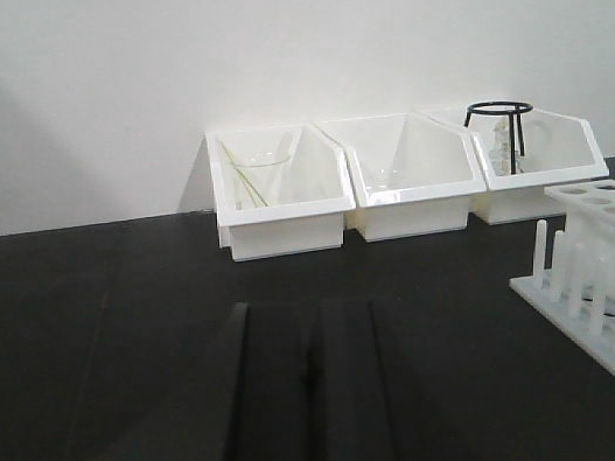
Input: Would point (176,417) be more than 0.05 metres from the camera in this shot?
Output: Yes
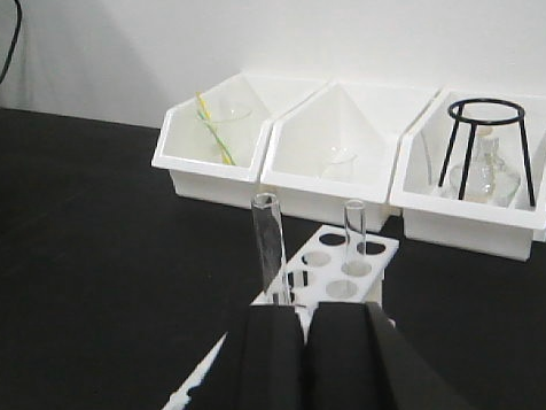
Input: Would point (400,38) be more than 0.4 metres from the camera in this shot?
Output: Yes
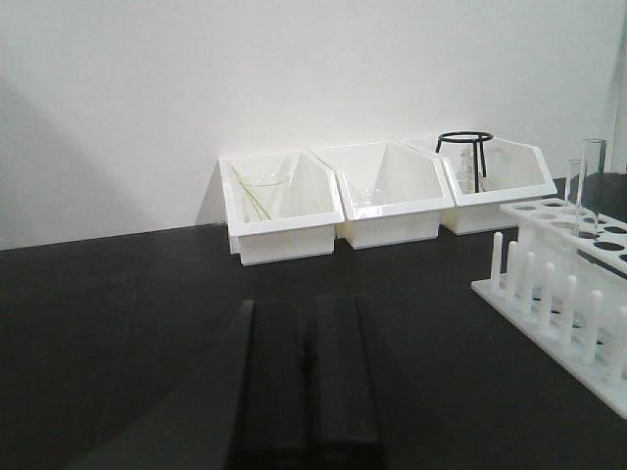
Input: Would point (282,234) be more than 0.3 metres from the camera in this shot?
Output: Yes
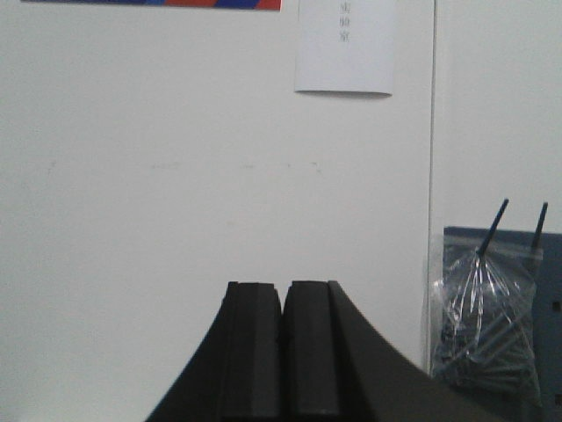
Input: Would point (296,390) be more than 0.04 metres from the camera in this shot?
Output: Yes
